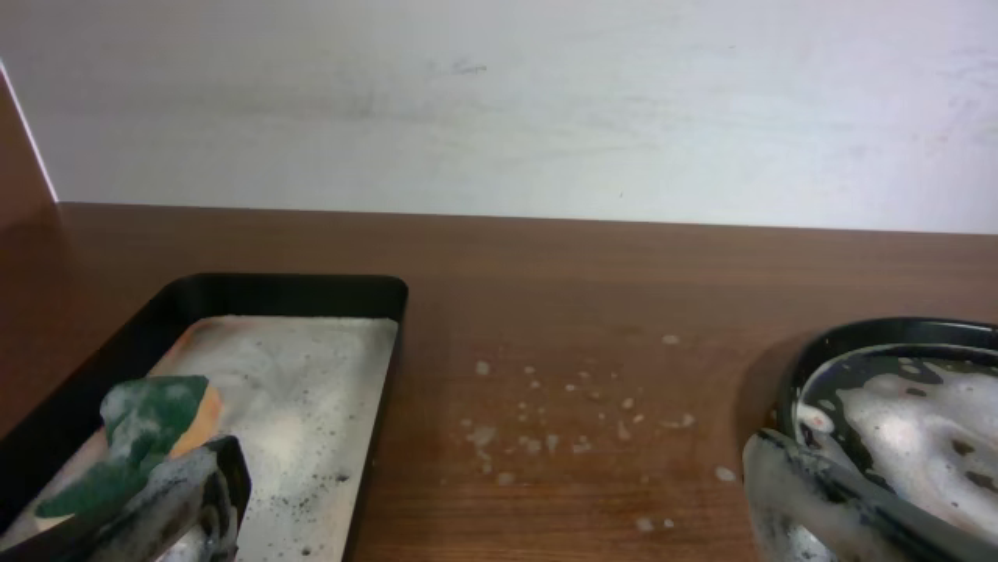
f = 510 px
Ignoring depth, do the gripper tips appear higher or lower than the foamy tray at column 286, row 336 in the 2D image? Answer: The gripper tips are lower in the 2D image.
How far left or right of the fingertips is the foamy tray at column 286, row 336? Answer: Lining my fingers up with the foamy tray at column 286, row 336 takes a sideways move of 6.5 inches left.
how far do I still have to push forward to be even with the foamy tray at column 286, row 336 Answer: Along the tool axis, the foamy tray at column 286, row 336 sits beyond the tool tip by 10.4 inches.
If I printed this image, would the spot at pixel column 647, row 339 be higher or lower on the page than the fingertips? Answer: In the image, the spot at pixel column 647, row 339 appears higher than the fingertips.
